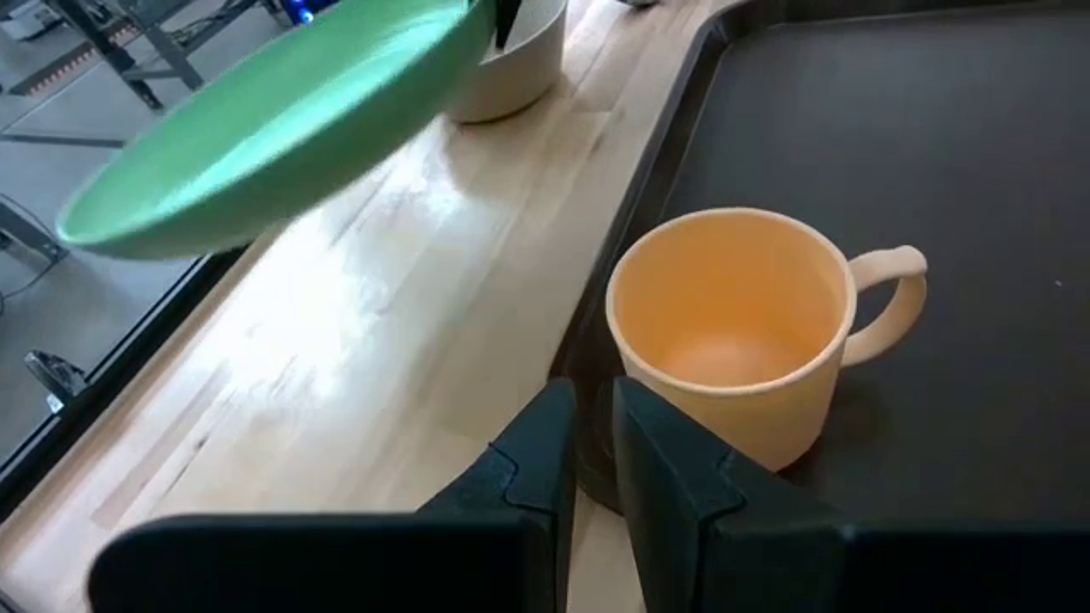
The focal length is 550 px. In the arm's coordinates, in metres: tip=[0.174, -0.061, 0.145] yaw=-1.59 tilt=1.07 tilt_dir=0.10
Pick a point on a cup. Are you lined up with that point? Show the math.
Cup: at (736, 329)
Where the gripper would land, going straight down: (658, 601)
Offset right in the image ≈ 0.052 m
Offset up in the image ≈ 0.104 m
Image right, in the arm's axes = (cos(yaw), sin(yaw)) = (cos(-1.59), sin(-1.59)) = (-0.019, -1.000)
Image up, in the arm's axes = (-sin(yaw), cos(yaw)) = (1.000, -0.019)
Move = offset right · image right + offset up · image up = 0.052 · (-0.019, -1.000) + 0.104 · (1.000, -0.019) = (0.103, -0.054) m
Goal = tip + move = (0.174, -0.061) + (0.103, -0.054) = (0.277, -0.115) m
Length of the move = √(0.103² + (-0.054)²) = 0.116 m
Lined up (within 0.02 m)? 0.116 ≥ 0.02, so no
